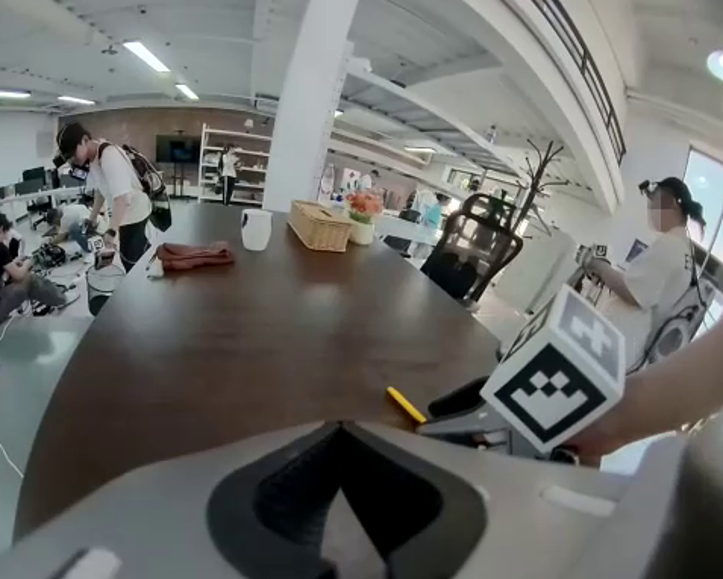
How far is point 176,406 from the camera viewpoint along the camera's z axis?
0.167 m

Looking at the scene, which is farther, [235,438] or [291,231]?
[291,231]

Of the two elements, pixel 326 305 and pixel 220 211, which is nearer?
pixel 326 305

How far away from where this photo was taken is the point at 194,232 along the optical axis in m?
0.540

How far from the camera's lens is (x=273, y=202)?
1.054m

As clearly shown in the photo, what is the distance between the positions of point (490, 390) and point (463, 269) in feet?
4.063

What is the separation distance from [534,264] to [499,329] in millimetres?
2359

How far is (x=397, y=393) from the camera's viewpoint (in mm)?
270

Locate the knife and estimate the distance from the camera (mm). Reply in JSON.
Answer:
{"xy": [405, 403], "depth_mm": 260}

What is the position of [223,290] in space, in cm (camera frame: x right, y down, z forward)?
(-24.0, -0.3, 35.9)

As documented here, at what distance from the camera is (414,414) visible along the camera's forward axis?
249mm

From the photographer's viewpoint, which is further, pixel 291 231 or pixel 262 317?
pixel 291 231

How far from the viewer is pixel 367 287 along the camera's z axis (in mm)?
538

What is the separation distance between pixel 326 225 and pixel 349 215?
0.698 ft

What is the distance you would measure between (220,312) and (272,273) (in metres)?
0.169

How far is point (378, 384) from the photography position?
0.287 metres

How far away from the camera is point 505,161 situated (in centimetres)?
158.7

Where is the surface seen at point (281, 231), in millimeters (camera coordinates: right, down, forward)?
(-261, -196, 720)
